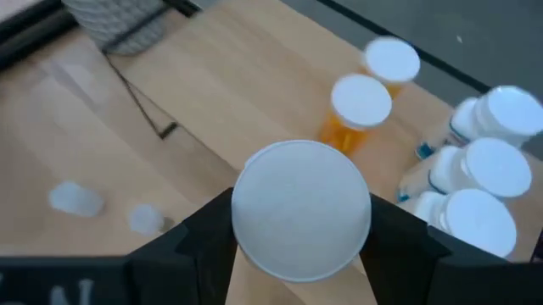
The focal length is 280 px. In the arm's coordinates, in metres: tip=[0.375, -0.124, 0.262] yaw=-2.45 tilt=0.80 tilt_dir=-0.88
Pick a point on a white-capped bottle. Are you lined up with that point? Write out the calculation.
White-capped bottle: pixel (502, 115)
Going straight down, the gripper lands at: (296, 201)
Offset right in the image ≈ 0.151 m
Offset up in the image ≈ 0.076 m
Image right, in the arm's axes = (cos(yaw), sin(yaw)) = (cos(-2.45), sin(-2.45)) = (-0.770, -0.638)
Image up, in the arm's axes = (-sin(yaw), cos(yaw)) = (0.638, -0.770)
Move = offset right · image right + offset up · image up = 0.151 · (-0.770, -0.638) + 0.076 · (0.638, -0.770) = (-0.068, -0.155) m
Goal = tip + move = (0.375, -0.124) + (-0.068, -0.155) = (0.307, -0.279) m
Length of the move = √((-0.068)² + (-0.155)²) = 0.169 m
Lined up (within 0.02 m)? 0.169 ≥ 0.02, so no
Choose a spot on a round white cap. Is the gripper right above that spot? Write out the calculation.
Round white cap: pixel (391, 59)
Going straight down, the gripper lands at: (296, 201)
Offset right in the image ≈ 0.087 m
Offset up in the image ≈ 0.133 m
Image right, in the arm's axes = (cos(yaw), sin(yaw)) = (cos(-2.45), sin(-2.45)) = (-0.770, -0.638)
Image up, in the arm's axes = (-sin(yaw), cos(yaw)) = (0.638, -0.770)
Move = offset right · image right + offset up · image up = 0.087 · (-0.770, -0.638) + 0.133 · (0.638, -0.770) = (0.018, -0.158) m
Goal = tip + move = (0.375, -0.124) + (0.018, -0.158) = (0.393, -0.282) m
Length of the move = √(0.018² + (-0.158)²) = 0.159 m
Lined up (within 0.02 m)? 0.159 ≥ 0.02, so no
